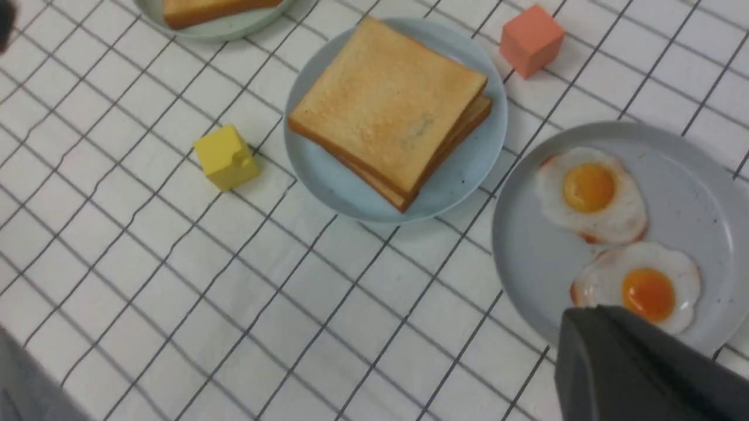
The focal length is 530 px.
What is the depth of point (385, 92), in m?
0.418
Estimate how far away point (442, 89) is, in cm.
41.6
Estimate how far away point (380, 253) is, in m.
0.424
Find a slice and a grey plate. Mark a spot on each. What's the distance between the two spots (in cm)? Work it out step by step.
Slice: at (386, 101), depth ≈ 41.5 cm
Grey plate: at (695, 202), depth ≈ 40.5 cm
Offset in the image plane ≈ 24.8 cm
Depth offset = 41.5 - 40.5 = 1.0 cm
Total distance = √(offset in the image plane² + depth offset²) = √(24.8² + 1.0²) = 24.8 cm
